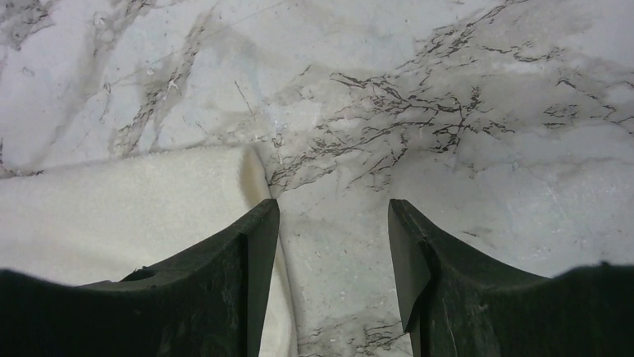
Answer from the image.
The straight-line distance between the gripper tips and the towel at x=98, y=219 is 231 mm.
